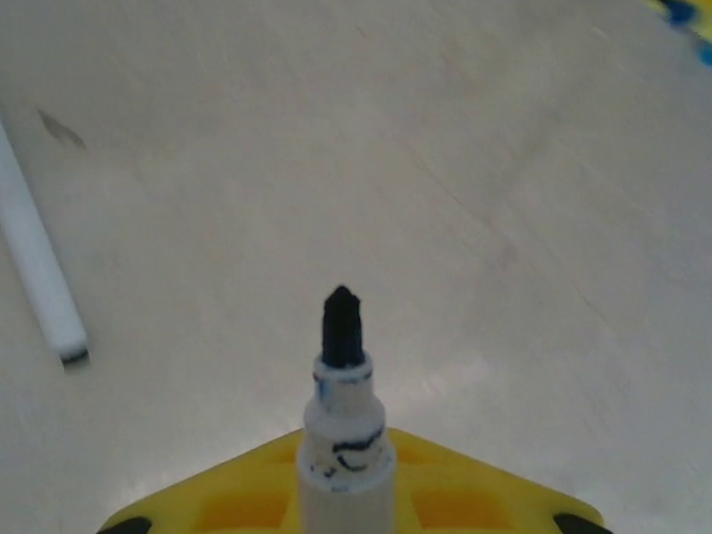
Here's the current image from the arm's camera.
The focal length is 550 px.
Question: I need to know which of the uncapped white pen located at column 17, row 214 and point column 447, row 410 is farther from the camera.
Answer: Point column 447, row 410.

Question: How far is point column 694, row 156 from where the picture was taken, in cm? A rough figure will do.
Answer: About 22 centimetres.

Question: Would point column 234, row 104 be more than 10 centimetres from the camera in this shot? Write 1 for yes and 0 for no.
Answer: 1

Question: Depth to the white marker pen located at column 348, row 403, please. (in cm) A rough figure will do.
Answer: About 5 centimetres.

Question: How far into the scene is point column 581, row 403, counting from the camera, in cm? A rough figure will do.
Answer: About 23 centimetres.

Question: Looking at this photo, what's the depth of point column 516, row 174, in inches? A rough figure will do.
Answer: About 8 inches.

